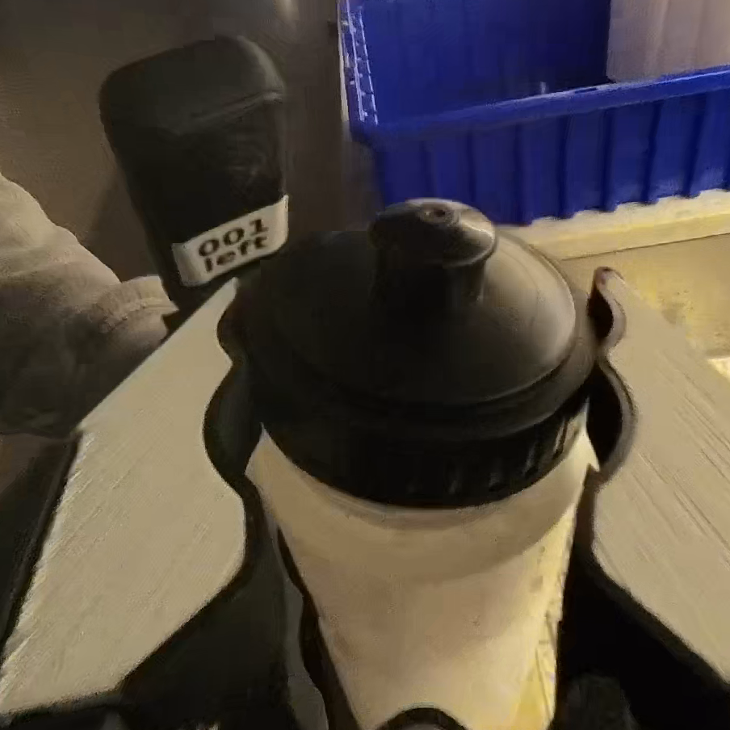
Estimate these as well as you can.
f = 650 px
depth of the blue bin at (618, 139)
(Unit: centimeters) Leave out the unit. 42.4
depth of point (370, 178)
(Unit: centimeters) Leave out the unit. 55.7
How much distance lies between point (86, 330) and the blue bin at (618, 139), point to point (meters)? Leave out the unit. 0.349
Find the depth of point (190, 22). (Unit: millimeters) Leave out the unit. 3581
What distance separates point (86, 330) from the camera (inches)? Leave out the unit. 11.5
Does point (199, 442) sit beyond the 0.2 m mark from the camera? no
